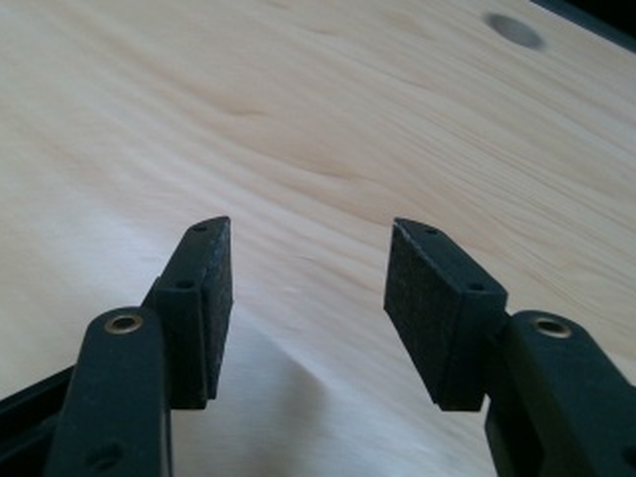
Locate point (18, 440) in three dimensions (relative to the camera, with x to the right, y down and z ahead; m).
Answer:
(-0.042, 0.028, 0.056)

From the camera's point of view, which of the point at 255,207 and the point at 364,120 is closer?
the point at 255,207

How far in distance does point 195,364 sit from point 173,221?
7.6cm

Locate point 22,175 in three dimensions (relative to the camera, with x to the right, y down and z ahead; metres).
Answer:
(-0.096, -0.020, 0.131)

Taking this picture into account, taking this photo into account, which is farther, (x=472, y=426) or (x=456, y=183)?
(x=456, y=183)

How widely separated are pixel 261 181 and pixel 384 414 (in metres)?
0.090

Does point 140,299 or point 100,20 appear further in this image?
point 100,20

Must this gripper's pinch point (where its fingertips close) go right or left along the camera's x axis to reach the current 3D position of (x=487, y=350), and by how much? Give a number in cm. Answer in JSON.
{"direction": "right", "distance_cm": 3.2}

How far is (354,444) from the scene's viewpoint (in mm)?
116

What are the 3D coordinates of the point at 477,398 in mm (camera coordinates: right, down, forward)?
(29, 29, 82)

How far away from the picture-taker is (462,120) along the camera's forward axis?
0.773 feet

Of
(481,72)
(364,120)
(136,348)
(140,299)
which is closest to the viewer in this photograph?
(136,348)

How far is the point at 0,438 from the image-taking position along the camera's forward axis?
56 millimetres

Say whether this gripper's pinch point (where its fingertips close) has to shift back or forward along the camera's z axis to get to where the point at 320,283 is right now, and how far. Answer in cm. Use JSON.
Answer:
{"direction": "forward", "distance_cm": 3.1}

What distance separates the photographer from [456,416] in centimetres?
13.1

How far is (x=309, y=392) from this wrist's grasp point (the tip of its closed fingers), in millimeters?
37

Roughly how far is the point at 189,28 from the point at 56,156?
0.355 ft

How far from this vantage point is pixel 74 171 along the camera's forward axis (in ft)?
0.452

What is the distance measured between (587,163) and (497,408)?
219mm

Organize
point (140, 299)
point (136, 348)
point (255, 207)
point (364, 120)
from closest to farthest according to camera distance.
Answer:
point (136, 348) → point (140, 299) → point (255, 207) → point (364, 120)

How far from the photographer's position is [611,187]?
239 mm

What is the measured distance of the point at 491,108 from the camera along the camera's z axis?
0.254 metres

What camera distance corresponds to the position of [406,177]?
0.191 metres

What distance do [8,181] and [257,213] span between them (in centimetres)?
8.1

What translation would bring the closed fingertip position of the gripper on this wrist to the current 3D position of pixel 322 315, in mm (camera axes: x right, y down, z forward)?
(4, 18, 24)

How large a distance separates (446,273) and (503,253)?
0.368 feet

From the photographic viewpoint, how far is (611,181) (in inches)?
9.58
